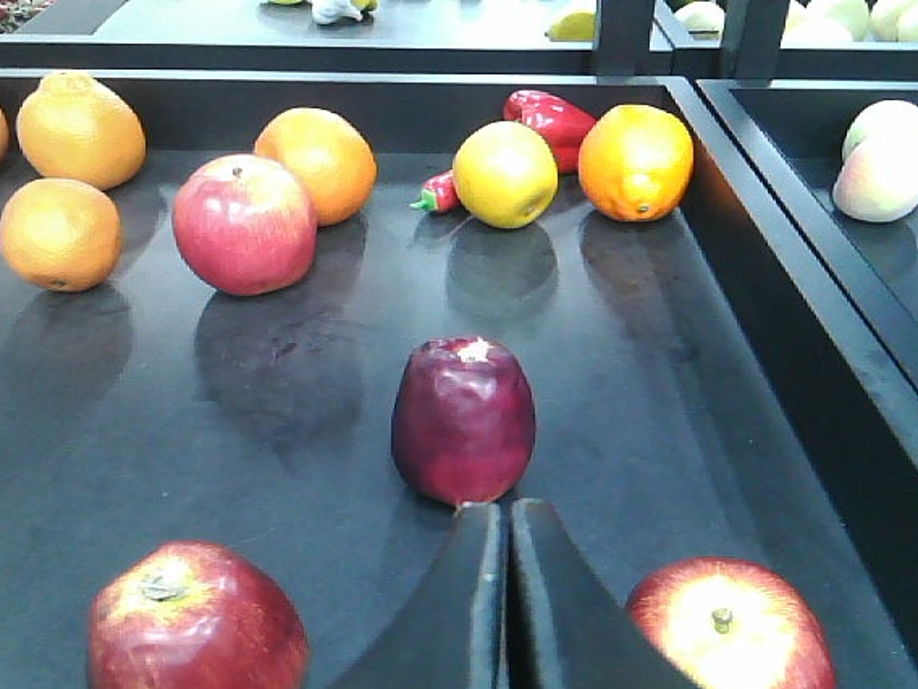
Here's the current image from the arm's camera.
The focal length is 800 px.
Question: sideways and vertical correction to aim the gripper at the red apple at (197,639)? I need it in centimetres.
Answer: left by 10.0 centimetres, then down by 11.3 centimetres

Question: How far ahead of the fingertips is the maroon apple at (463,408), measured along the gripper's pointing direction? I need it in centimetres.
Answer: about 24.2 centimetres

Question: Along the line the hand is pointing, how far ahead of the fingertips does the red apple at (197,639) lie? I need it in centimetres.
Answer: about 11.9 centimetres

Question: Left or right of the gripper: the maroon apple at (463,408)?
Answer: left

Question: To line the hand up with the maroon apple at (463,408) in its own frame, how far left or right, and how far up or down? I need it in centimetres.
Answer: left by 1.4 centimetres, then down by 8.5 centimetres

